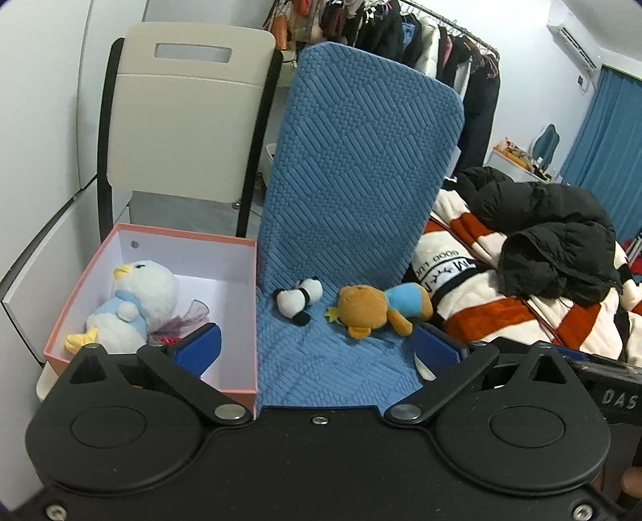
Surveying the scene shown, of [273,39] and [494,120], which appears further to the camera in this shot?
[494,120]

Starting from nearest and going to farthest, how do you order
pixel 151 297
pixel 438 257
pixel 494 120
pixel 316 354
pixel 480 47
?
pixel 151 297 < pixel 316 354 < pixel 438 257 < pixel 480 47 < pixel 494 120

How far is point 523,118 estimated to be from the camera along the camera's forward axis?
1867mm

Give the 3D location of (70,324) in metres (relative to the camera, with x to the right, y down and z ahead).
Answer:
(-0.410, 0.112, 0.364)

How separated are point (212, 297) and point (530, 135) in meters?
2.712

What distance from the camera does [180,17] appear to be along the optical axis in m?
1.220

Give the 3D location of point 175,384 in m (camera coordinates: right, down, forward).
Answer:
(-0.038, 0.034, 0.069)

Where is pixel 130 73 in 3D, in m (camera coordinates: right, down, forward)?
(-0.376, -0.366, 0.431)

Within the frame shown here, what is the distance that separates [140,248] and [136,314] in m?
0.250

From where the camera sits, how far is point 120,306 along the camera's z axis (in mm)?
381

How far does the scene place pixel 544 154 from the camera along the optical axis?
6.728 feet

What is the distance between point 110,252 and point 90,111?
1.191ft

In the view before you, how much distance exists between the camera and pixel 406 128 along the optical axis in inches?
21.72

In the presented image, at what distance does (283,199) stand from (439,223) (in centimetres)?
46.6

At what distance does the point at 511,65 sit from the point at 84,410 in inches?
102.10

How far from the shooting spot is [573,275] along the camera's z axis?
0.578 meters

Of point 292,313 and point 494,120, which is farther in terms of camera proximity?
point 494,120

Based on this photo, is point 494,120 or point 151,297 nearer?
point 151,297

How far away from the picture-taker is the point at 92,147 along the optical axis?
1.908 ft

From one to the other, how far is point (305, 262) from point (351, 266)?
4.28 inches

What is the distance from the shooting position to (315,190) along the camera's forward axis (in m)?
0.602

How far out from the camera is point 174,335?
496 millimetres

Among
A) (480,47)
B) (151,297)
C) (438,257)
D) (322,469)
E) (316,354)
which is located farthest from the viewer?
(480,47)
